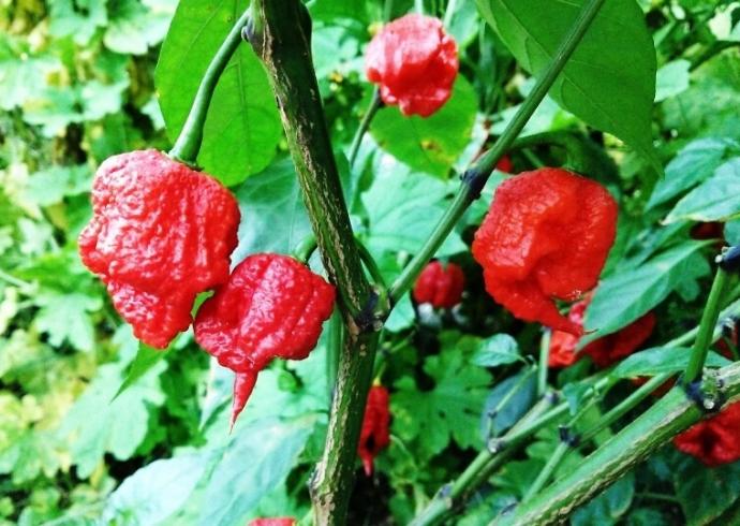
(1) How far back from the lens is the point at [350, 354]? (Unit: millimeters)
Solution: Around 285 millimetres.
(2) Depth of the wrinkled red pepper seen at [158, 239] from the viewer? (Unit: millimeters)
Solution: Around 261 millimetres.
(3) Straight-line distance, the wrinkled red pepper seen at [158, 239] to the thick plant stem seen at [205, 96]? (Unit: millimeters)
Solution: Around 35 millimetres.
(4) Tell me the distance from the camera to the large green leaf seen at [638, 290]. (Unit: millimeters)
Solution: Around 402 millimetres.
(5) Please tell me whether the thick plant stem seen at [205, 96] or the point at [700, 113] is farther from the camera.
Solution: The point at [700, 113].
